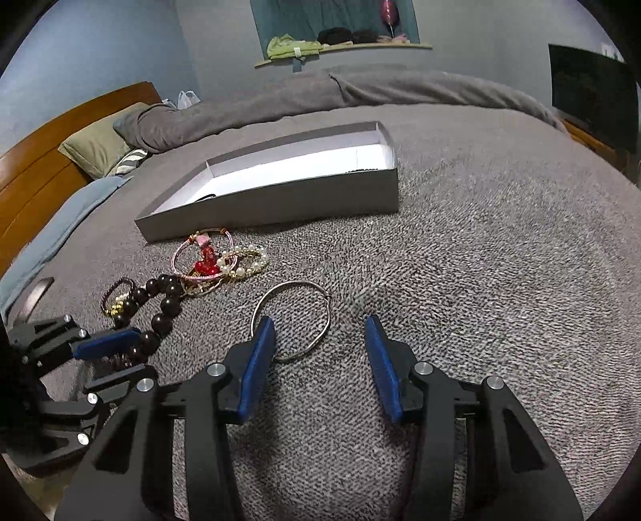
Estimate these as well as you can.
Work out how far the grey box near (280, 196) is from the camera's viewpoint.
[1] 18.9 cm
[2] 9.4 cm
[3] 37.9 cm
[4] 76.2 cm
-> 1
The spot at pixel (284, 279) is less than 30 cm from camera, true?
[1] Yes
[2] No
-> 1
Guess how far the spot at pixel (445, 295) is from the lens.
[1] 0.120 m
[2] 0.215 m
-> 1
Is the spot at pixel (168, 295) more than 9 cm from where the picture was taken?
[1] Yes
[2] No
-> 1
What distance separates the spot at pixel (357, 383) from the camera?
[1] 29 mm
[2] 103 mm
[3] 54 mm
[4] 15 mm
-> 2
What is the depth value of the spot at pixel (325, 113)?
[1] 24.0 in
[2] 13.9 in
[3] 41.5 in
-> 1
